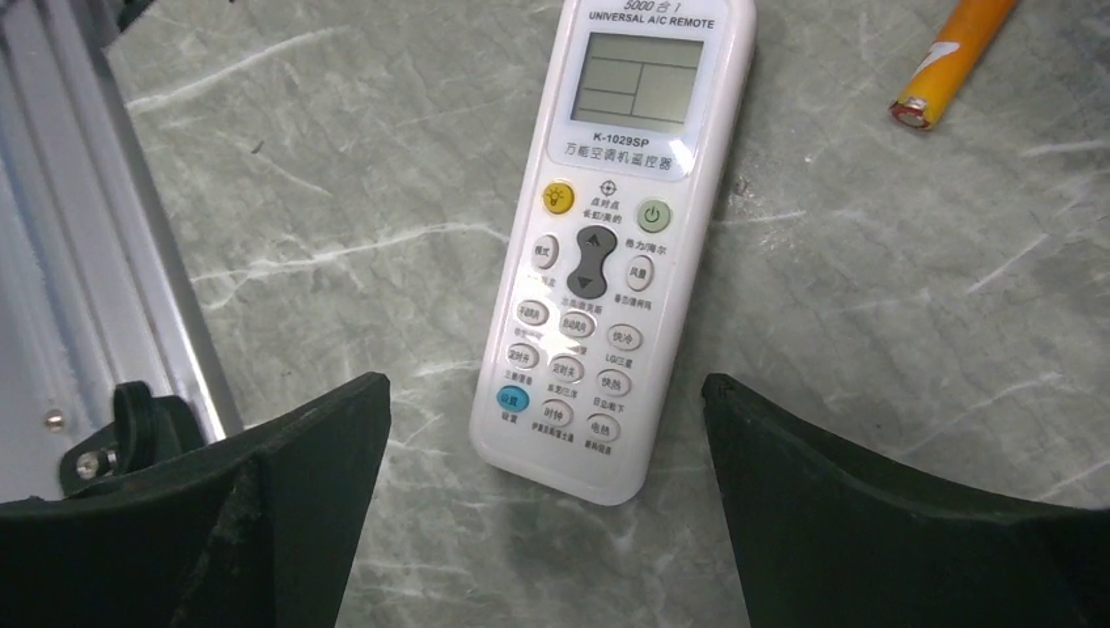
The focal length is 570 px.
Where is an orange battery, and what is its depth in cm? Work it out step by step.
Location: (945, 52)
Endpoints: (932, 44), (970, 70)
Size in the image = sqrt((970 - 932)^2 + (70 - 44)^2) = 46 px
Physical size ≈ 1.0 cm
Depth = focal length * physical size / size in the image = 570 * 1.0 / 46 = 12.4 cm
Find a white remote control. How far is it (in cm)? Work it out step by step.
Location: (649, 58)
Endpoints: (515, 215), (699, 257)
Size in the image = sqrt((699 - 515)^2 + (257 - 215)^2) = 189 px
Physical size ≈ 4.8 cm
Depth = focal length * physical size / size in the image = 570 * 4.8 / 189 = 14.5 cm
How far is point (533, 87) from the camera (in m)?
0.172
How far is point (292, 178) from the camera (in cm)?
20.3
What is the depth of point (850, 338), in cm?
14.3
